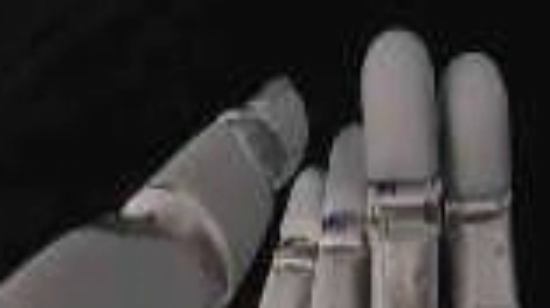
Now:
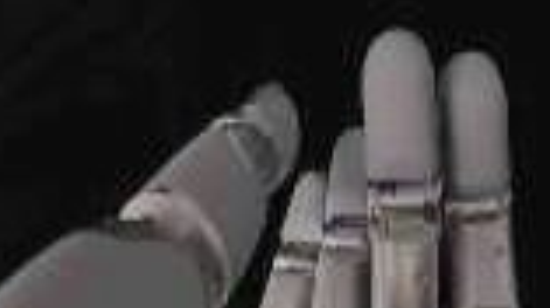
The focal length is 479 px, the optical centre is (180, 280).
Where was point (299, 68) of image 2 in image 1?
[305, 63]
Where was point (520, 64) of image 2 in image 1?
[524, 55]
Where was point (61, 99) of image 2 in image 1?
[73, 95]
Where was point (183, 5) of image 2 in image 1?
out of view
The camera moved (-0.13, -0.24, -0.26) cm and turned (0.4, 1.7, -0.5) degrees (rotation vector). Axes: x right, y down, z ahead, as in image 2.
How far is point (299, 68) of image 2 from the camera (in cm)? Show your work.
Match in image 1: (305, 63)
Lens distortion: too large to triangulate
Depth by eye ≈ 57.9 cm
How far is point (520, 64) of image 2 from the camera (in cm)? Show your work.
Match in image 1: (524, 55)
Lens distortion: too large to triangulate
Depth by eye ≈ 43.7 cm
